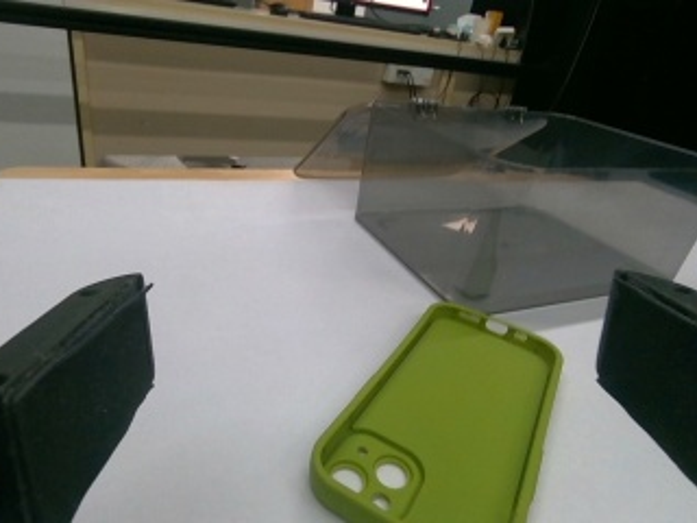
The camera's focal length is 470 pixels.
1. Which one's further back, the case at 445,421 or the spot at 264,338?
The spot at 264,338 is the more distant one.
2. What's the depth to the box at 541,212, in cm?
Around 27.8 cm.
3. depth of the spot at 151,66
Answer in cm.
That's 127.4 cm.
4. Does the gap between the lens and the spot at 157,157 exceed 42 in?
Yes
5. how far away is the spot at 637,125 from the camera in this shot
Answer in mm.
Roughly 1487 mm.
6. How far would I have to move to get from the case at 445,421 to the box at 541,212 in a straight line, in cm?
About 13.6 cm.
